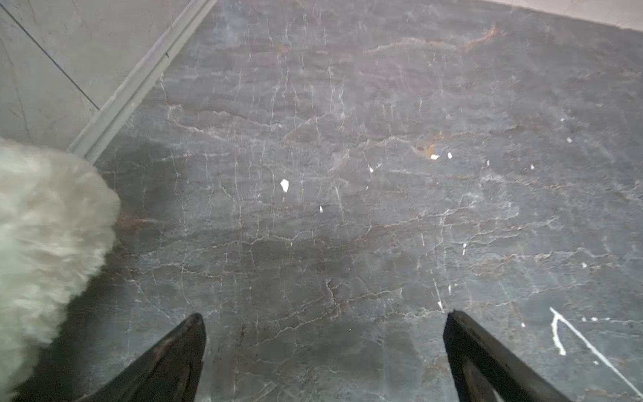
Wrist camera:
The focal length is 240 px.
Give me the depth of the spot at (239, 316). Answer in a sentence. Relative to the camera, the spot at (239, 316) sits at a depth of 0.154 m.
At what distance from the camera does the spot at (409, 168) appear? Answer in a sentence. Measured from the camera, the spot at (409, 168) is 0.203 m away.
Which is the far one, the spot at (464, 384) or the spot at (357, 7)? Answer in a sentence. Comparing the spot at (357, 7) and the spot at (464, 384), the more distant object is the spot at (357, 7).
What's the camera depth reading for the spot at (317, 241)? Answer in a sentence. The z-distance from the camera to the spot at (317, 241) is 0.175 m.
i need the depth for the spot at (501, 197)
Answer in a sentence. The spot at (501, 197) sits 0.194 m from the camera.
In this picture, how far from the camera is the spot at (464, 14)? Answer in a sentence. The photo places the spot at (464, 14) at a depth of 0.302 m.
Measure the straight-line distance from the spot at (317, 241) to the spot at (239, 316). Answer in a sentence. A straight line from the spot at (317, 241) to the spot at (239, 316) would be 0.066 m long.
